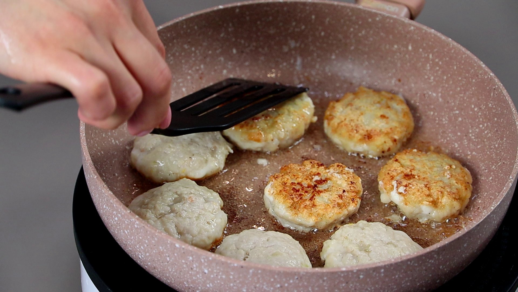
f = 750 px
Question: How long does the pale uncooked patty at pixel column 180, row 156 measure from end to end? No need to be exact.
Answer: 6 centimeters

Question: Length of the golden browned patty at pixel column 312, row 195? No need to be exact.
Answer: 6 centimeters

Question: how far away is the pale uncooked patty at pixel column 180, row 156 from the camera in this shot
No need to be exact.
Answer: 46 centimeters

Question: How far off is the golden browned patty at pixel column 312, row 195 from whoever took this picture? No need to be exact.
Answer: 44 centimeters

